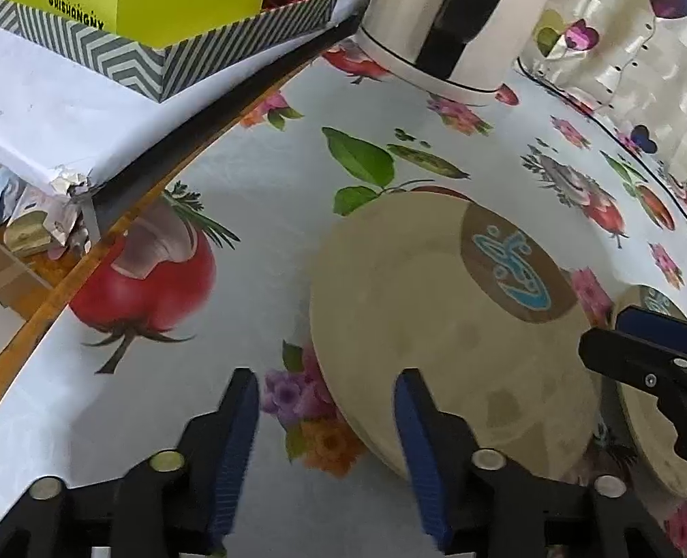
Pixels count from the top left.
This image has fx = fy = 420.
What's the depth of pixel (617, 293) in this frame?
A. 250 mm B. 147 mm
-> A
Estimate the camera's range to pixel (490, 392).
A. 166 mm B. 348 mm
-> A
I want the one farther from the camera, pixel (522, 381) or pixel (662, 209).
A. pixel (522, 381) B. pixel (662, 209)
-> B
I want the depth gap: how far behind pixel (213, 461) is pixel (506, 225)?
A. 229 mm B. 137 mm
-> B
Checking: how far is pixel (469, 241) from my camera right now?
A. 532 mm B. 330 mm C. 857 mm D. 205 mm
-> D
Find the distance between pixel (213, 461) and pixel (662, 209).
A. 2336 mm B. 253 mm C. 531 mm D. 1114 mm
-> C
